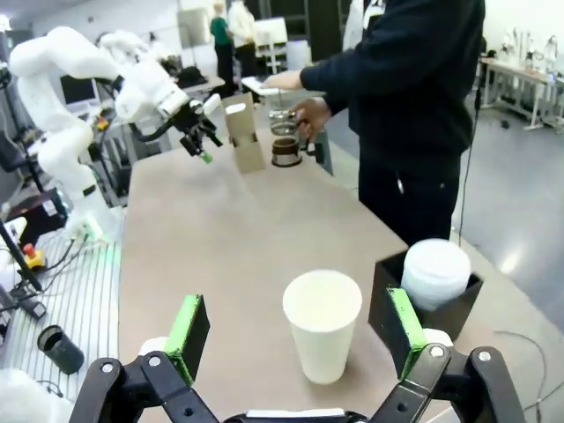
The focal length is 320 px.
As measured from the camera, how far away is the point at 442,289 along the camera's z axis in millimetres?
358

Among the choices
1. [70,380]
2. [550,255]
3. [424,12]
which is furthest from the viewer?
[550,255]

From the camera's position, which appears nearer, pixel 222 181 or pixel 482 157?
pixel 222 181

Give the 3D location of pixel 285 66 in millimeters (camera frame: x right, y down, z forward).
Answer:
(78, -2647, 5204)

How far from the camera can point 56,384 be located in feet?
1.821

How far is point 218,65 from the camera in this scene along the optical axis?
185.94 inches

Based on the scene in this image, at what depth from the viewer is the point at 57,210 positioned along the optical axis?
6.475ft

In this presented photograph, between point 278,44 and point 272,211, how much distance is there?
5.205 metres

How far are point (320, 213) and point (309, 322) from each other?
0.455m

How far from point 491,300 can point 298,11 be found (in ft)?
22.398

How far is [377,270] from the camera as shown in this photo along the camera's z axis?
1.384ft

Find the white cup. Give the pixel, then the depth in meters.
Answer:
(323, 322), 0.339 meters

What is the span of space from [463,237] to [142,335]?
2.065 m

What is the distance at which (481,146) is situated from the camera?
10.111ft

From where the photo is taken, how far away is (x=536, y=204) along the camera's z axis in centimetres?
212.8

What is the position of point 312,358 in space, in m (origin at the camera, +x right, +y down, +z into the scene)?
(0.037, 0.168, 0.362)

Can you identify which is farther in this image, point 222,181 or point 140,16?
point 140,16

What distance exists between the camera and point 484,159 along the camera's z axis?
9.299 feet
